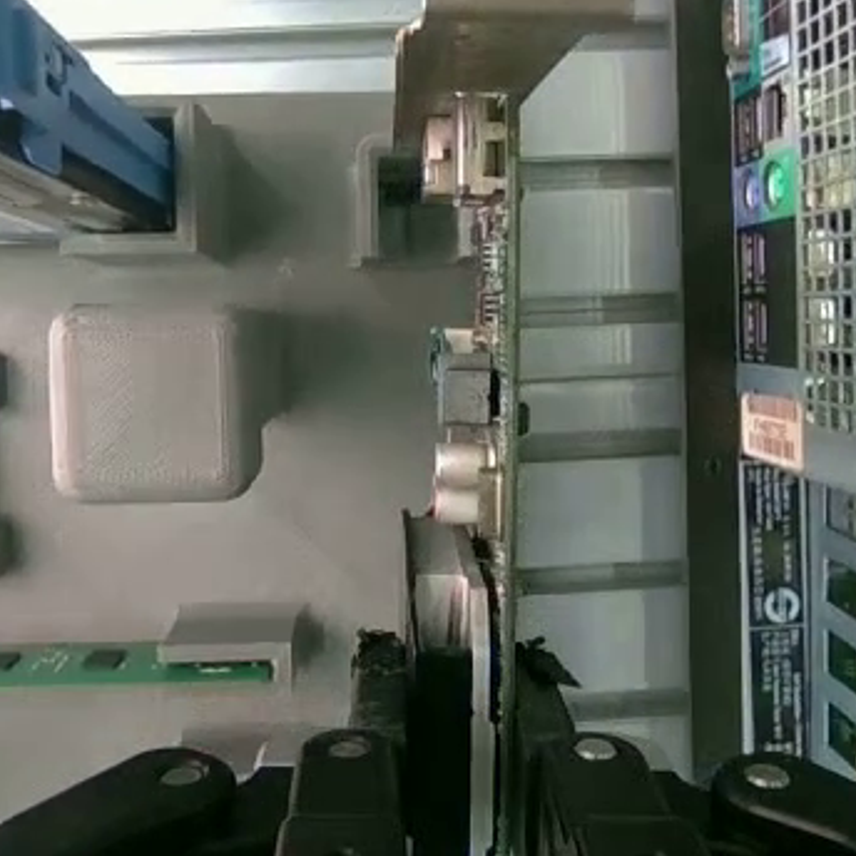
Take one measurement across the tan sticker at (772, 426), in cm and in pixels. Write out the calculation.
Physical size ≈ 1.8 cm
Edge pixels: (772, 396), (772, 464)
Apparent size = 464 − 396 = 68 px
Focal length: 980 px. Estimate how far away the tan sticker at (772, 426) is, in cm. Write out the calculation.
Distance = focal length × physical size / apparent size = 980 × 1.8 / 68 = 25.9 cm
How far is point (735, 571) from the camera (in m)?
0.278
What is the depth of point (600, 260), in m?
0.289
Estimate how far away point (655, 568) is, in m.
0.294
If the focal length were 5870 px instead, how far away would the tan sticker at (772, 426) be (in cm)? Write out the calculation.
Distance = focal length × physical size / apparent size = 5870 × 1.8 / 68 = 155.4 cm
